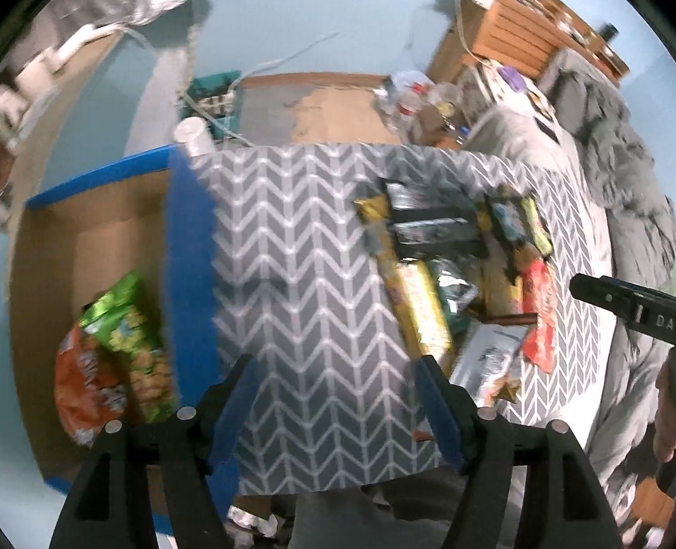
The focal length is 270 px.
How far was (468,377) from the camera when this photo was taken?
0.671 feet

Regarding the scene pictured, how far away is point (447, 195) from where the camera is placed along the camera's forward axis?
24.7 centimetres

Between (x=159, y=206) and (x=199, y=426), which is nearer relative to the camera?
(x=199, y=426)

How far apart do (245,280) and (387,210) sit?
15.0 cm

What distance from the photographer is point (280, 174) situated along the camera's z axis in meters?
0.282

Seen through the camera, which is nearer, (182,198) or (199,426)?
(199,426)

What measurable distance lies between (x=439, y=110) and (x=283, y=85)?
2.528ft

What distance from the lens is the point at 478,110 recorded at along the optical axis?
852mm

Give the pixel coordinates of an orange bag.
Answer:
(83,387)

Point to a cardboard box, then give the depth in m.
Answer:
(113, 209), 0.212 m

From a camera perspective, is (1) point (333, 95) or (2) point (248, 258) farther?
(1) point (333, 95)

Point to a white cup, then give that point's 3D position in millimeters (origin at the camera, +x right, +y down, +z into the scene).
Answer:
[194, 135], at (-487, -482, 759)

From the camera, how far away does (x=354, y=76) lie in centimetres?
114.4

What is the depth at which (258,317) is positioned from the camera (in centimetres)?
25.2

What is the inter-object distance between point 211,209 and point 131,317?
13.5 centimetres

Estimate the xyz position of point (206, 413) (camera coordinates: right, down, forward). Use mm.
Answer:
(-41, 43, 70)

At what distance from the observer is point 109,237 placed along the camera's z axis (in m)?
0.239

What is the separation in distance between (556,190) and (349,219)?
383mm

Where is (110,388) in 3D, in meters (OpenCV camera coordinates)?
(-0.247, 0.119, 0.201)

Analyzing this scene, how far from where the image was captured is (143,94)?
576mm

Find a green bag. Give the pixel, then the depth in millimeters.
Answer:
(128, 325), 188 millimeters

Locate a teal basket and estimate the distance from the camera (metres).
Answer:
(212,93), 0.977 metres
